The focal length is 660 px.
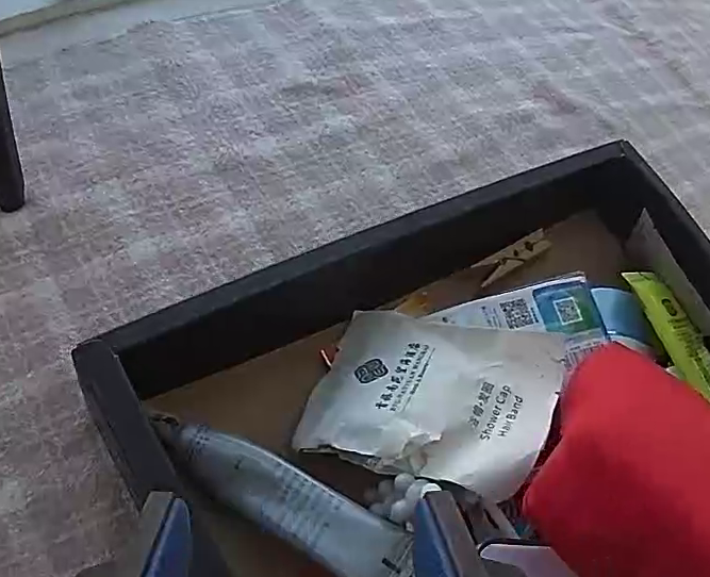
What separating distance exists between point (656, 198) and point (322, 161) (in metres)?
0.188

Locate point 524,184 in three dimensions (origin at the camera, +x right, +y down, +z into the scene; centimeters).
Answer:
(8.1, -5.0, 30.4)

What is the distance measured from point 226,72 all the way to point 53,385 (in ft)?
0.682

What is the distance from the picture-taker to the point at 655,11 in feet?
1.982

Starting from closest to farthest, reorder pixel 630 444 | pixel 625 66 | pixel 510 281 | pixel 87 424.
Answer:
pixel 630 444 → pixel 87 424 → pixel 510 281 → pixel 625 66

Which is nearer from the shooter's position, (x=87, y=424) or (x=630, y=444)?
(x=630, y=444)

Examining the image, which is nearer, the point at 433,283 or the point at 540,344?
the point at 540,344

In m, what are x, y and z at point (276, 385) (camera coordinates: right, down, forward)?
(-0.032, 0.039, 0.261)

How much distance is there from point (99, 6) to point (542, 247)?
0.298m

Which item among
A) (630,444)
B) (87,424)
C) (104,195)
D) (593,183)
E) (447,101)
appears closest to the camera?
(630,444)

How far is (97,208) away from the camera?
0.285 m

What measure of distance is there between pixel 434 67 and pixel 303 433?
27.7cm

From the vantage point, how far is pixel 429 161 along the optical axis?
0.361 meters

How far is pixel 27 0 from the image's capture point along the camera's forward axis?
1.084 ft

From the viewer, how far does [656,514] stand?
0.181m

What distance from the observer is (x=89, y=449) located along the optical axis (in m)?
0.228

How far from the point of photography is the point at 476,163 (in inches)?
14.64

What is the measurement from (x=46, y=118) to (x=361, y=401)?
22.1 centimetres

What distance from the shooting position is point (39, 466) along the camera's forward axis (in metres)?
0.219

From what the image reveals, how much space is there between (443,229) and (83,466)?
6.96 inches

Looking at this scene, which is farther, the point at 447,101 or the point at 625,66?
the point at 625,66

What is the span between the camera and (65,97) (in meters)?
0.317

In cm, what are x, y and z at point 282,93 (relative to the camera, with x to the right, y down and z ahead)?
(-4.0, -11.2, 36.0)
